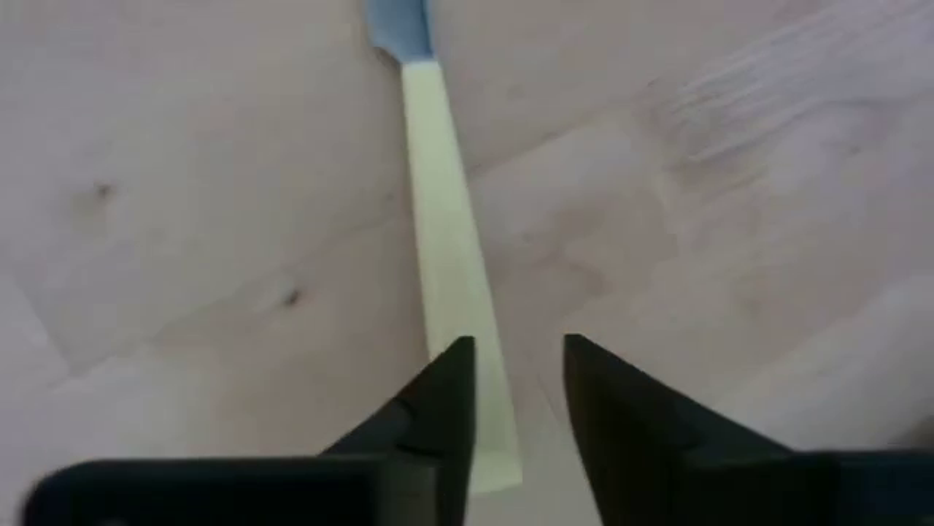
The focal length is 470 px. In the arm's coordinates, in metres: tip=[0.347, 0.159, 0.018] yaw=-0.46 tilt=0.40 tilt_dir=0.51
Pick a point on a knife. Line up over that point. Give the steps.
Knife: pixel (454, 240)
Going straight down, the gripper lands at: (487, 334)
Gap right in the image: about -0.008 m
Gap up in the image: about 0.026 m
Image right, in the arm's axes = (cos(yaw), sin(yaw)) = (cos(-0.46), sin(-0.46)) = (0.896, -0.444)
Image up, in the arm's axes = (-sin(yaw), cos(yaw)) = (0.444, 0.896)
Move = gap right * image right + gap up * image up = -0.008 * (0.896, -0.444) + 0.026 * (0.444, 0.896) = (0.004, 0.027) m
New position = tip + move = (0.347, 0.159) + (0.004, 0.027) = (0.351, 0.186) m
Length of the move = sqrt(0.004^2 + 0.027^2) = 0.027 m
Lined up already (within 0.02 m)? 0.027 >= 0.02, so no
